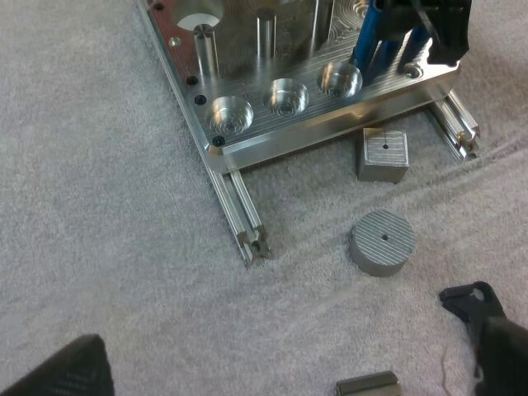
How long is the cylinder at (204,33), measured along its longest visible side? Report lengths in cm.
Approx. 5 cm.

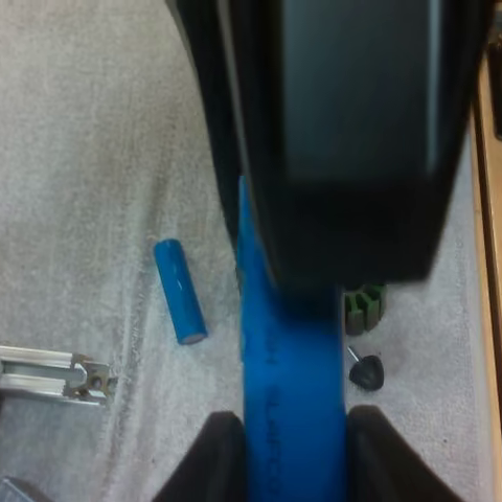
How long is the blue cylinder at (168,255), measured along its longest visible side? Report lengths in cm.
Approx. 7 cm.

